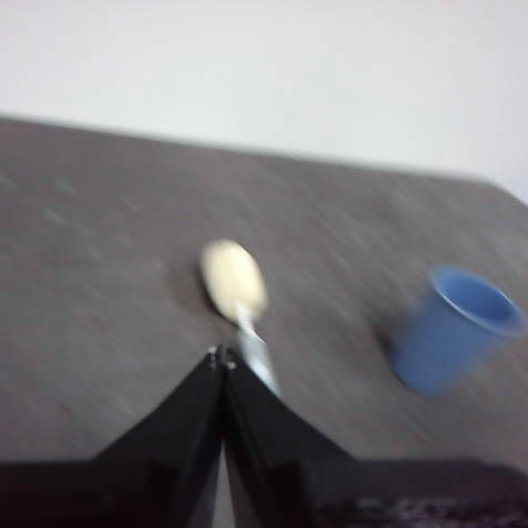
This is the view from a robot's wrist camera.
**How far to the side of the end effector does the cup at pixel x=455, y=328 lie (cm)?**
20.5 right

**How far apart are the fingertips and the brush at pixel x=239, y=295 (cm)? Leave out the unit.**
37.1

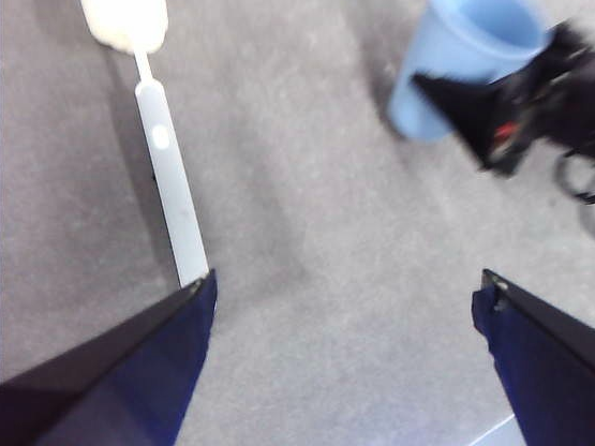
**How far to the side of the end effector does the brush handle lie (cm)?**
12.1 left

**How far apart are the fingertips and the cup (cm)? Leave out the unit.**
24.2

